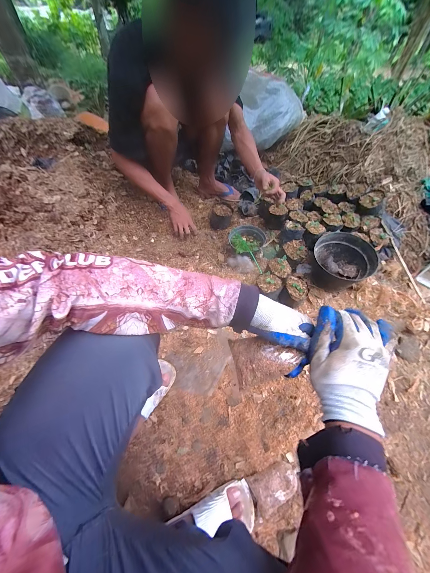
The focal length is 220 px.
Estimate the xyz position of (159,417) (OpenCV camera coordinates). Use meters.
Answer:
(-0.159, 0.374, 0.612)

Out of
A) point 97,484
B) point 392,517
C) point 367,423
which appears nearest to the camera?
point 392,517

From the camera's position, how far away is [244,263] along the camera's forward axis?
0.846m

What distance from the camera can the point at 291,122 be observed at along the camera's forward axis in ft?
3.993

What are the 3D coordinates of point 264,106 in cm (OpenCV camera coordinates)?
(25.8, -94.2, 112.7)

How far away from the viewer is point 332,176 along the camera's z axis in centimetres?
115.5

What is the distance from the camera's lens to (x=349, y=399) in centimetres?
26.0

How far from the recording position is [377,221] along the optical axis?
0.925 metres

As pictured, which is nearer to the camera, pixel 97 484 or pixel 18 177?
pixel 97 484

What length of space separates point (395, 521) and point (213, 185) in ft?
3.850

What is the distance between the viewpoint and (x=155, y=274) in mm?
276

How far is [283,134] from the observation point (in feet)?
4.058

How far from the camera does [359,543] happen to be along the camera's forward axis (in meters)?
0.179

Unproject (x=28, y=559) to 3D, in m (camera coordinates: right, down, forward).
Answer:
(-0.179, 0.261, 0.206)

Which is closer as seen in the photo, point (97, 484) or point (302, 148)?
point (97, 484)

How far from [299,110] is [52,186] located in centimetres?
133.6

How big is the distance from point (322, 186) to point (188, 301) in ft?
3.735

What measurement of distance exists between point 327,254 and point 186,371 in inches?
28.16

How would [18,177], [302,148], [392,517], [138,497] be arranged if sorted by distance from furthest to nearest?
1. [302,148]
2. [18,177]
3. [138,497]
4. [392,517]

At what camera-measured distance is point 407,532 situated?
0.529 metres

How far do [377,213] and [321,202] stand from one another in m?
0.234

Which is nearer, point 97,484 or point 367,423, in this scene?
point 367,423

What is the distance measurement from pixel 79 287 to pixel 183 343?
53.1 centimetres
